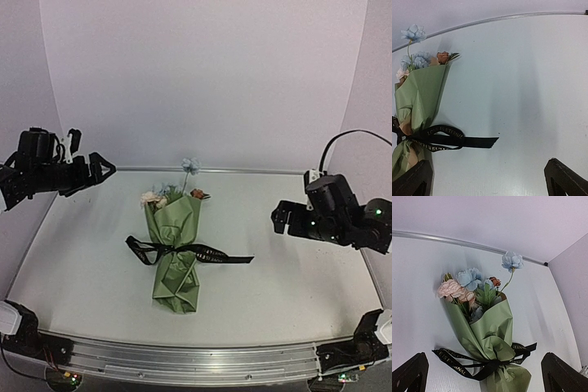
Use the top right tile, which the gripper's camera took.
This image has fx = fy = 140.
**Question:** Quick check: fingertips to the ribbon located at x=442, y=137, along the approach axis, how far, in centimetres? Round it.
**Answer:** 20

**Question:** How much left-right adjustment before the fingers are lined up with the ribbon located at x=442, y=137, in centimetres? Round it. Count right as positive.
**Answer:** -12

